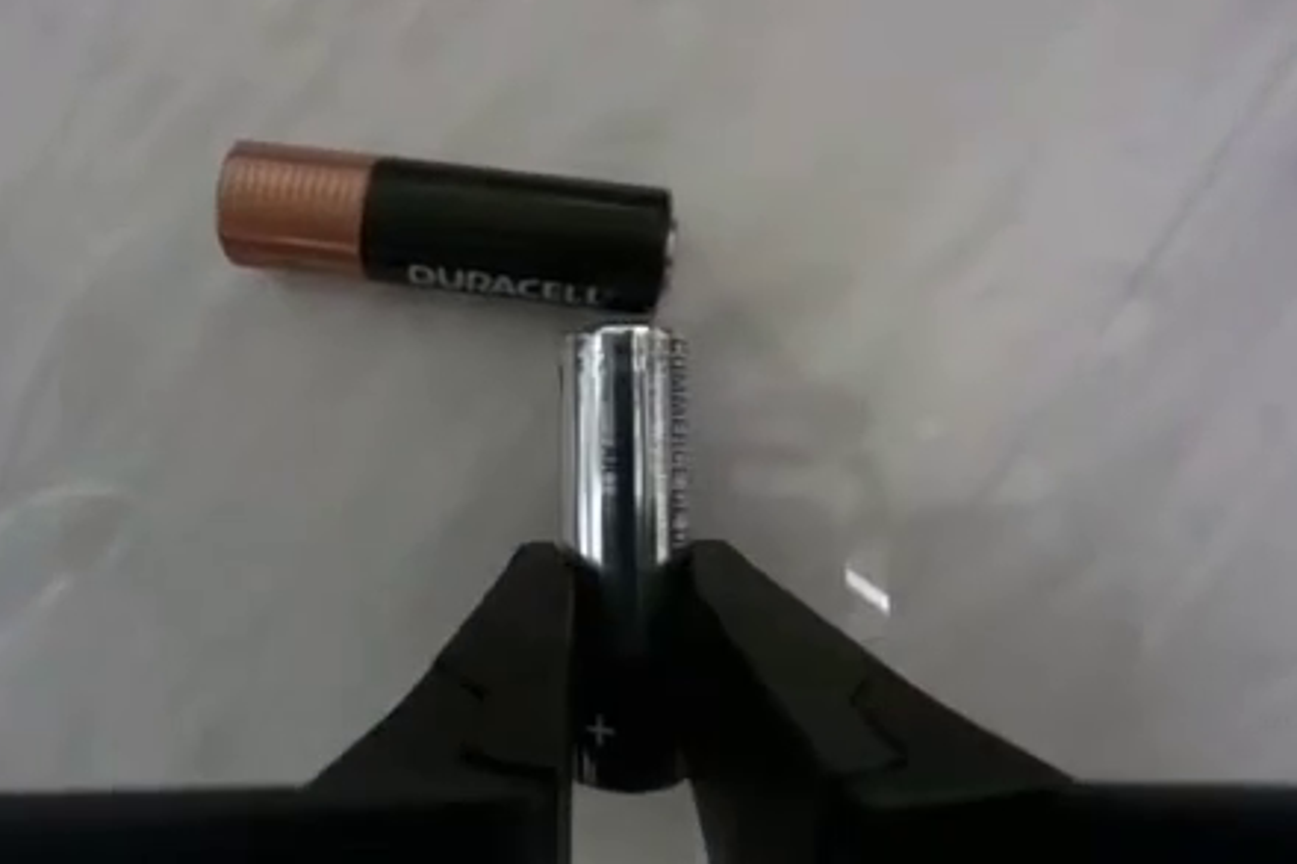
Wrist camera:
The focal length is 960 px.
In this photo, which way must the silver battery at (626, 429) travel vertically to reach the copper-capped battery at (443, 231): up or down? up
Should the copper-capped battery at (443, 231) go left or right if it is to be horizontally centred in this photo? right
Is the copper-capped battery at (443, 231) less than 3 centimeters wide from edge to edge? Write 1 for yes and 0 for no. 1
